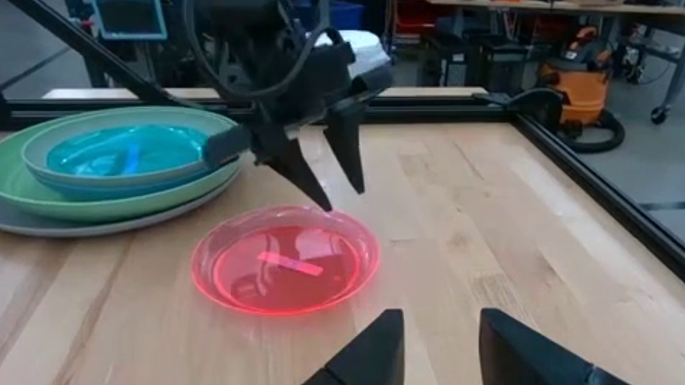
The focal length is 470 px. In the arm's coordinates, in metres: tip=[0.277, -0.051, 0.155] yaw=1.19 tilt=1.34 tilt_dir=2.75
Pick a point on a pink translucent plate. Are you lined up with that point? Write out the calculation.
Pink translucent plate: pixel (287, 258)
Where the gripper would land if it went straight down: below the image
Gap right in the image ~ -0.097 m
Gap up in the image ~ 0.258 m
Image right, in the arm's axes = (cos(yaw), sin(yaw)) = (cos(1.19), sin(1.19)) = (0.372, 0.928)
Image up, in the arm's axes = (-sin(yaw), cos(yaw)) = (-0.928, 0.372)
Move = gap right * image right + gap up * image up = -0.097 * (0.372, 0.928) + 0.258 * (-0.928, 0.372) = (-0.276, 0.006) m
Target = tip + move = (0.277, -0.051) + (-0.276, 0.006) = (0.001, -0.045) m
Distance to move = sqrt((-0.276)**2 + 0.006**2) = 0.276 m
Lined up (within 0.02 m)? 0.276 >= 0.02, so no
